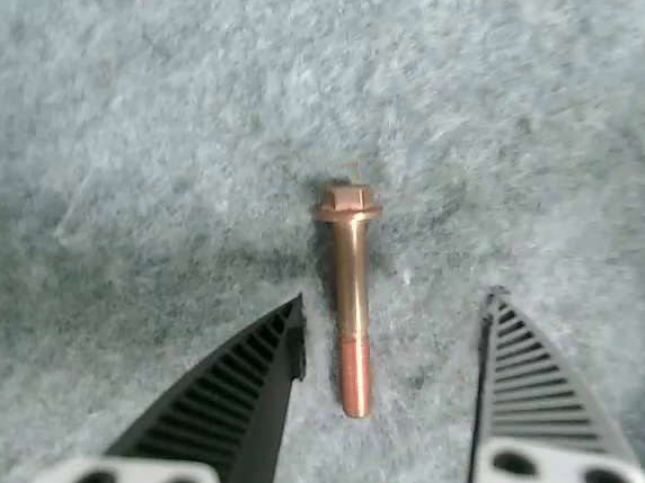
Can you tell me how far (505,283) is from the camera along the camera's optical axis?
0.515ft

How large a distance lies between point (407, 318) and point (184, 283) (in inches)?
2.84

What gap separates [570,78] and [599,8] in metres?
0.022

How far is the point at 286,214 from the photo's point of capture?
0.526 ft

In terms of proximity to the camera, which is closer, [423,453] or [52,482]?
[52,482]

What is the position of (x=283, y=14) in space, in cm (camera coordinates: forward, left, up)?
(15.7, 1.2, 7.0)

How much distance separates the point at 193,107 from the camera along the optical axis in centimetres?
16.0

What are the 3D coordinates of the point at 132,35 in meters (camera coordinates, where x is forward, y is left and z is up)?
(0.161, 0.059, 0.065)

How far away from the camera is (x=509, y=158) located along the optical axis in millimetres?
155

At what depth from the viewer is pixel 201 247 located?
16.3cm

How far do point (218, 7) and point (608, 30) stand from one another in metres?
0.119

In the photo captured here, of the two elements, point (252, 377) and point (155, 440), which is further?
point (252, 377)

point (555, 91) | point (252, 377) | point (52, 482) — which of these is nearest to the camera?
point (52, 482)

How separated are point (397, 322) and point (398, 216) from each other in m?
0.033

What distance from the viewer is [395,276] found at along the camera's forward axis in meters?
0.159

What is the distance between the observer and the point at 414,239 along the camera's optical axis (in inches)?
6.23

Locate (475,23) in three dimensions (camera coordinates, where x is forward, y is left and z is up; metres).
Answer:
(0.153, -0.046, 0.066)

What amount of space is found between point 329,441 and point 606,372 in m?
0.089

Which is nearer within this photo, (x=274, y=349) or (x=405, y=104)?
(x=274, y=349)

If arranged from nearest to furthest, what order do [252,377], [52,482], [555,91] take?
[52,482], [252,377], [555,91]

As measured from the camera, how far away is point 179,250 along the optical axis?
16.3cm

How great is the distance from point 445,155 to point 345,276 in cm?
4.9

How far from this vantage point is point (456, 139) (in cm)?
15.5
